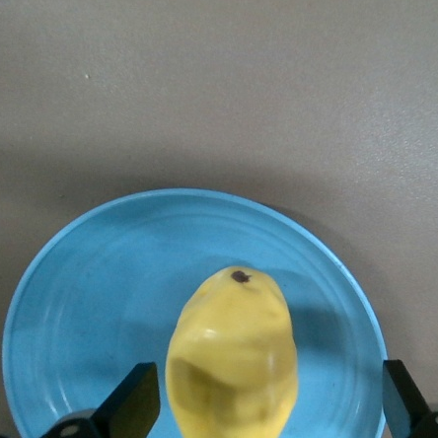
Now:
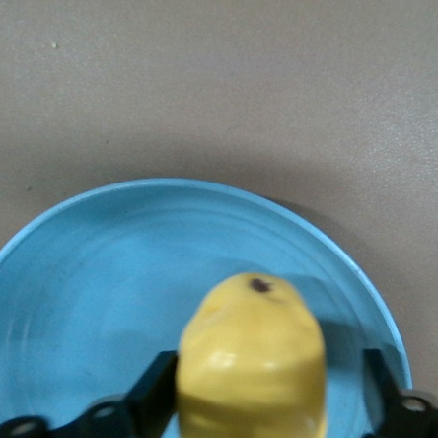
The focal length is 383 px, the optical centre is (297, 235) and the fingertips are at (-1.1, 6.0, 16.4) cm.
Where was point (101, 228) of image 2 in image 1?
[123, 230]
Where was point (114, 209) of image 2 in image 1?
[134, 214]
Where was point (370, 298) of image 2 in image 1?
[352, 290]
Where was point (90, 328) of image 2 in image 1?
[113, 317]
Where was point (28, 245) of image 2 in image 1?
[62, 245]
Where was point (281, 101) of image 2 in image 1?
[277, 122]
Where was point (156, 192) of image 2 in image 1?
[169, 200]
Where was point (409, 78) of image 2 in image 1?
[386, 103]
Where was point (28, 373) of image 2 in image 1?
[59, 356]
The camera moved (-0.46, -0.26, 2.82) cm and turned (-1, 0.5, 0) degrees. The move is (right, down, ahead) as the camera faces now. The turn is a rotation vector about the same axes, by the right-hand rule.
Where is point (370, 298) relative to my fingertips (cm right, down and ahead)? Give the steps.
Same point in image 1: (352, 290)
Lens distortion: small
Without the rotation = (352, 290) rotated by (1, -0.5, 0) degrees = (348, 283)
Shift in x = 348 - 370 = -22 px
Pixels from centre = 348 - 297 = 51 px
Depth = (focal length · move right - pixels from centre · move ahead) / shift = (383 · (-0.46) - 51 · 2.82) / (-22) = (-176.18 - 143.82) / (-22) = -320 / (-22) = 14.5 cm
Right of the camera = (x - centre x) · depth / focal length = (370 - 297) · 14.5 / 383 = 2.8 cm
Down from the camera = (y - centre y) · depth / focal length = (298 - 235) · 14.5 / 383 = 2.4 cm
Offset = (right, down, depth) - fingertips = (2.8, 2.4, 14.5) - (-1.1, 6.0, 16.4) = (3.9, -3.6, -1.9) cm
Between the fingers? no
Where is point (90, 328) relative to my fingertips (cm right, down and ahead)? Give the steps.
Same point in image 1: (113, 317)
Lens distortion: small
Without the rotation = (113, 317) rotated by (1, -0.5, 0) degrees = (110, 310)
Shift in x = 110 - 90 = 20 px
Pixels from centre = 110 - 297 = -187 px
Depth = (focal length · move right - pixels from centre · move ahead) / shift = (383 · (-0.46) - (-187) · 2.82) / 20 = (-176.18 - (-527.34)) / 20 = 351.16 / 20 = 17.6 cm
Right of the camera = (x - centre x) · depth / focal length = (90 - 297) · 17.6 / 383 = -9.5 cm
Down from the camera = (y - centre y) · depth / focal length = (328 - 235) · 17.6 / 383 = 4.3 cm
Offset = (right, down, depth) - fingertips = (-9.5, 4.3, 17.6) - (-1.1, 6.0, 16.4) = (-8.4, -1.7, 1.2) cm
Between the fingers? no
